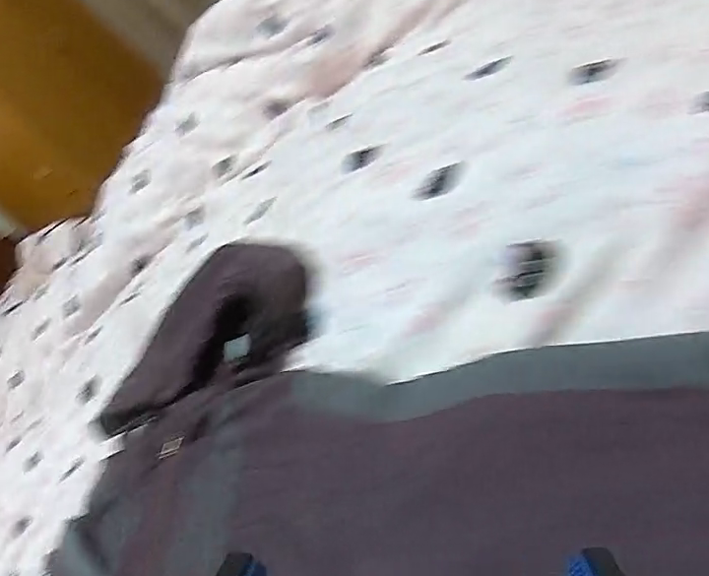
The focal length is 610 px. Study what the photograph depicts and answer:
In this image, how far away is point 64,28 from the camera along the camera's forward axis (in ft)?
6.137

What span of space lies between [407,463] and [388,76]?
496mm

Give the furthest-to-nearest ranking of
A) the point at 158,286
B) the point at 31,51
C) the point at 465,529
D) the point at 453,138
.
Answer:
the point at 31,51
the point at 158,286
the point at 453,138
the point at 465,529

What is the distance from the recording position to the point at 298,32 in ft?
2.643

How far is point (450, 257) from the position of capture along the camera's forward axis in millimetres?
343

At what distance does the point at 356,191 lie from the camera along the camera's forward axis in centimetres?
49.2

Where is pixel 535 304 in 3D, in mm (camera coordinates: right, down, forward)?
(82, 6, 270)

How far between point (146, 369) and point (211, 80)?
0.574m

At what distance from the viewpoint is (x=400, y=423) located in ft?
0.906

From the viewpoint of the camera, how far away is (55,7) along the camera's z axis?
1.869 m

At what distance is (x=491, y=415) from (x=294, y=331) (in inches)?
7.85

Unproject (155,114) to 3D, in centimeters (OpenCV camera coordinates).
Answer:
(-34.9, -31.3, 100.3)

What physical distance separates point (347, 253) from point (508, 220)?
0.455ft

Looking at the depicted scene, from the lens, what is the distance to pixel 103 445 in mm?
571

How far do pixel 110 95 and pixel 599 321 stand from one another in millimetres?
2088

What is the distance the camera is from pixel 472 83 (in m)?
0.499

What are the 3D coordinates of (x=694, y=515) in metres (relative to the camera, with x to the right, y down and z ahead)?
(0.097, 0.062, 0.145)

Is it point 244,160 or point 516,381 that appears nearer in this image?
point 516,381

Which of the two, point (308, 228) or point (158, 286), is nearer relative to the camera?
point (308, 228)

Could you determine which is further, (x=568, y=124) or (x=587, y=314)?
(x=568, y=124)

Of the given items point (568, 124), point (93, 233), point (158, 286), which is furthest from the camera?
point (93, 233)

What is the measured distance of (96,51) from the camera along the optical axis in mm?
1963

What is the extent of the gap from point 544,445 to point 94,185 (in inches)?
72.23
